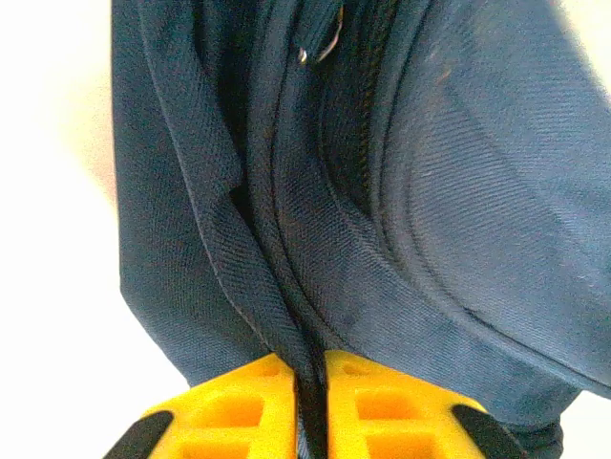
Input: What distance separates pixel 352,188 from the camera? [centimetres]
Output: 10.7 centimetres.
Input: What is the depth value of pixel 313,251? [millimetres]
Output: 106 millimetres.
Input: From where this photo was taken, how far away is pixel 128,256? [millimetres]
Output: 106 millimetres.
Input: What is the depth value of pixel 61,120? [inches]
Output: 4.7 inches.
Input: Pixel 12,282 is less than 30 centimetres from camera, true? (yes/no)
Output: Yes.
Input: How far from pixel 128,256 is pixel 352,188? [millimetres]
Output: 66 millimetres.
